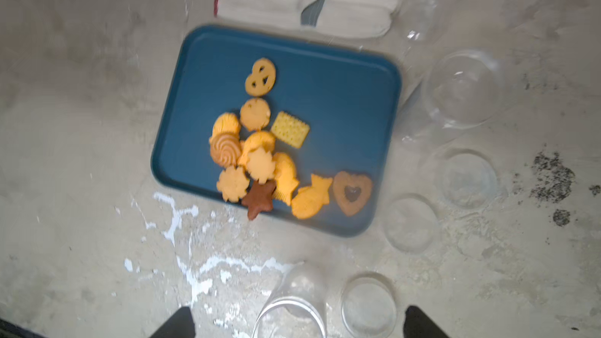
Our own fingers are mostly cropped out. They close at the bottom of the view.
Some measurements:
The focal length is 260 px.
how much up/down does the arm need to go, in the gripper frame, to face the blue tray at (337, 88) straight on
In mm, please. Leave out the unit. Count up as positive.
34
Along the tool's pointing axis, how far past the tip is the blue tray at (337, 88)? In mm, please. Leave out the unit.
293
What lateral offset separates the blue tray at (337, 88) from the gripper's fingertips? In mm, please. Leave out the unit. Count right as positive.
51
